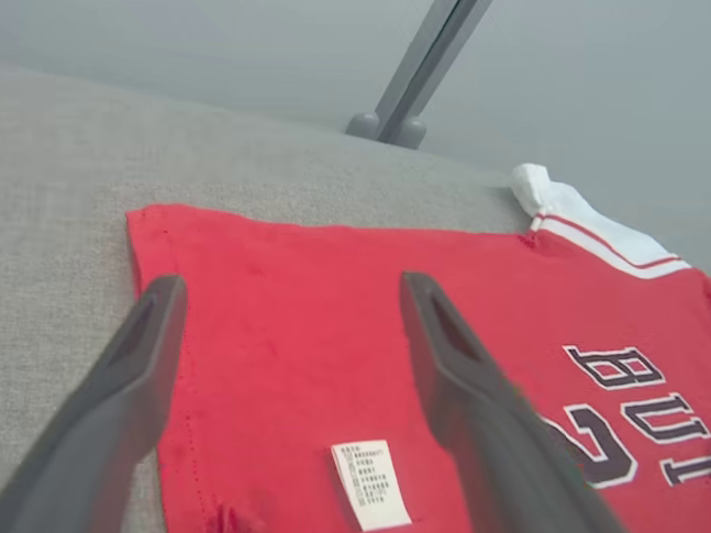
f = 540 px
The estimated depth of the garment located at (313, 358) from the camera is 23.6 cm.
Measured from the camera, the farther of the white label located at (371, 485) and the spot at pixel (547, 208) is the spot at pixel (547, 208).
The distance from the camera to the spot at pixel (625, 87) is 75.2 cm.
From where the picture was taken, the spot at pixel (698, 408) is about 33.2 cm away.
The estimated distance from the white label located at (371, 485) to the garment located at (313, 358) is 5.4 cm.
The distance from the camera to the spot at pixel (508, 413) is 7.8 cm.
